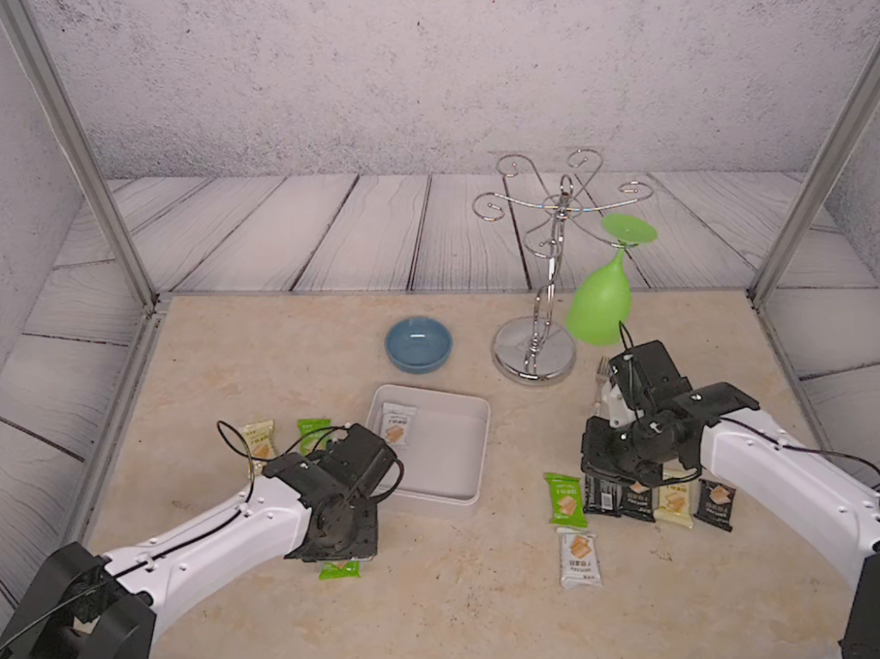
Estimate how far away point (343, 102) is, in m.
0.988
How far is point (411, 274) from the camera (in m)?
1.246
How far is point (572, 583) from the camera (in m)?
0.876
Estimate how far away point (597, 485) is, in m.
0.965
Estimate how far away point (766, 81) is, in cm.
96.6
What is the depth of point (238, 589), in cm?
88.1
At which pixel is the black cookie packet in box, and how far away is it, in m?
(714, 501), 0.942 m
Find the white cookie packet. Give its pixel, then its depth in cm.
(580, 564), 88.2 cm
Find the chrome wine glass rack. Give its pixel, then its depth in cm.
(536, 350), 112.6 cm
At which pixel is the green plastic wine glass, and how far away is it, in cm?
(598, 303), 89.8 cm
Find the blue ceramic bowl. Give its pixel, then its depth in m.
(416, 346), 1.142 m
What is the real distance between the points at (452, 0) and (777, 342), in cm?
85.3
